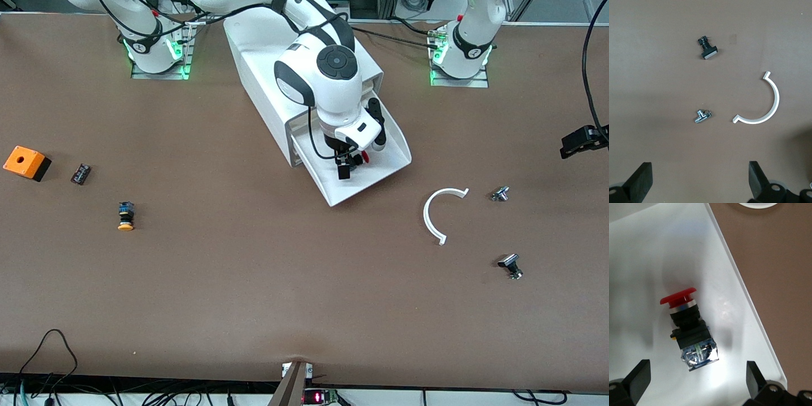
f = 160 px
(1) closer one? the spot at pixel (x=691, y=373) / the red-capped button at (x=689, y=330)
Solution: The red-capped button at (x=689, y=330).
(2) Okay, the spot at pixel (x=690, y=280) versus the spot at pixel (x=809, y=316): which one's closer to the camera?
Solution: The spot at pixel (x=690, y=280).
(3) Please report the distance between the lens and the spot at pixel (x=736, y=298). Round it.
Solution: 7in.
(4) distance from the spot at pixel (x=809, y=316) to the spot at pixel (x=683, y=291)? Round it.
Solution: 12in.
